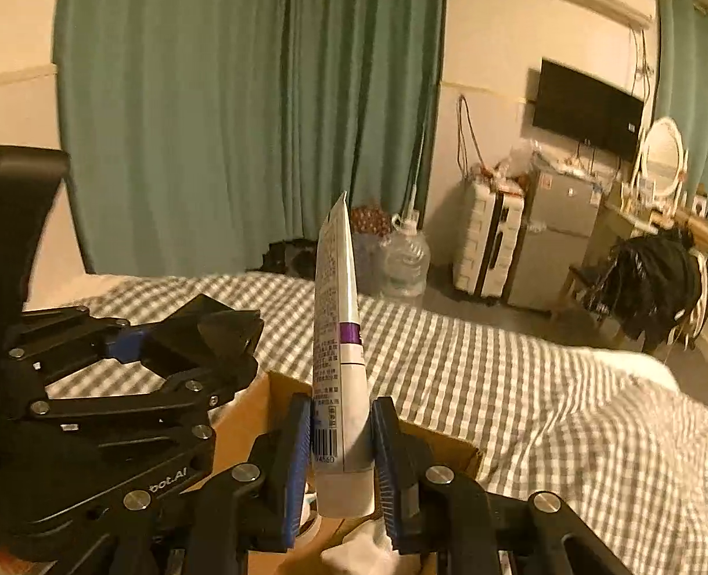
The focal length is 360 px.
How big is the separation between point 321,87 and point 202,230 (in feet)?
3.929

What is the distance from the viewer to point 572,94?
5.060 feet

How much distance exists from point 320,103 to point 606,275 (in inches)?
69.98

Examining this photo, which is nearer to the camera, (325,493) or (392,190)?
(325,493)

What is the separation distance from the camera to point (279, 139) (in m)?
2.031

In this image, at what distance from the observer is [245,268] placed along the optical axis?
186.0 centimetres

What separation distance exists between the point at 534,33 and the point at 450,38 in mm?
509

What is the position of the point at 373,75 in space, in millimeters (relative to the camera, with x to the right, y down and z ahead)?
(122, -1264, 1861)

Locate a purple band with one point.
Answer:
(350,334)

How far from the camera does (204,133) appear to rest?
1.241 m

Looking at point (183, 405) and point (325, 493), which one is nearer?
point (325, 493)

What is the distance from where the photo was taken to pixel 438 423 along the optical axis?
0.384 meters

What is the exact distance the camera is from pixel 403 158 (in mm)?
2093

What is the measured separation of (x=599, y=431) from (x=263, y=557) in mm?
396

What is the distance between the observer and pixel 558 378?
0.439 metres

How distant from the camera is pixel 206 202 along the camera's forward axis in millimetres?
1359

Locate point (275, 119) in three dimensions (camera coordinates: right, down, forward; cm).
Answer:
(-46.6, -102.4, 196.4)

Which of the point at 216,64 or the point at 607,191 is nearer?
the point at 216,64
